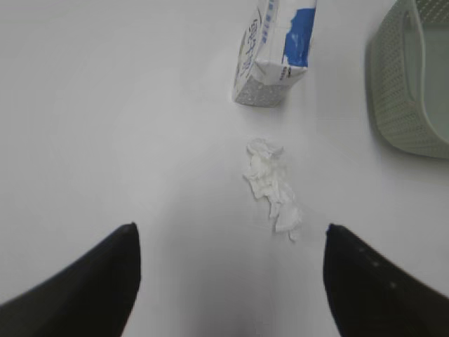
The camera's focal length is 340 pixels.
**Going 40 cm along the direction the fingers point: short of the basket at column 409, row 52 still?**
nope

**How far do the fingertips need to slide left or right to match up with the basket? A rough figure will do.**
13 cm right

**My camera shows the basket; should I move up or down in this frame to point straight at it?**
up

